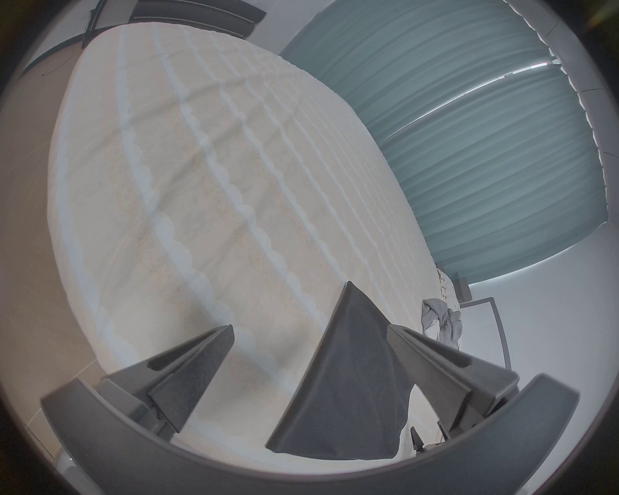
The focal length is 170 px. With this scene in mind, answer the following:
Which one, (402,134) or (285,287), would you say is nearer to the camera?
(285,287)

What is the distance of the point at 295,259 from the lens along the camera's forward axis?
19.2cm

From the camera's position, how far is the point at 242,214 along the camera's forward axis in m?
0.16

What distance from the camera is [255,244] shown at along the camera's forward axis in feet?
0.53

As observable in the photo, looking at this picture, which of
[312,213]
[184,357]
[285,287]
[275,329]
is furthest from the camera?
[312,213]

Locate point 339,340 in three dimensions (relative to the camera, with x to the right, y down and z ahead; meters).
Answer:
(0.038, 0.112, 0.184)

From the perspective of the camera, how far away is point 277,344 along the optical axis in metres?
0.14

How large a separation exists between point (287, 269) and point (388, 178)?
34.44 inches

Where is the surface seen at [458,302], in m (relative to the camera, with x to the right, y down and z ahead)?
(1.423, 0.518, 1.208)

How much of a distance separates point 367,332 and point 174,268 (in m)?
0.25

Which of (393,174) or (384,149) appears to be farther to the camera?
(384,149)

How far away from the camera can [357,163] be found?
48.4 centimetres

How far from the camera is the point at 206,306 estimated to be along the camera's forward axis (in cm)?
11.3

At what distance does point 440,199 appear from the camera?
1.23 meters

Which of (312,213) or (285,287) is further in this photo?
(312,213)

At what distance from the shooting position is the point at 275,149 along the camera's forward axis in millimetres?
228

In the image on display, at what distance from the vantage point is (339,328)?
0.625ft

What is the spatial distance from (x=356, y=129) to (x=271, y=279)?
35.86 inches

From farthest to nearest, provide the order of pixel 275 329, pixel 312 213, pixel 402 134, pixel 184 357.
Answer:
pixel 402 134, pixel 312 213, pixel 275 329, pixel 184 357

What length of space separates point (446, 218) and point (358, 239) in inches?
60.46

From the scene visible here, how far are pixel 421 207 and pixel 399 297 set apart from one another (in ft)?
4.50

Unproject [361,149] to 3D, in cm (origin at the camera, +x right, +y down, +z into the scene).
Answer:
(21.8, -40.9, 61.4)

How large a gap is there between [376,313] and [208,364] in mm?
249
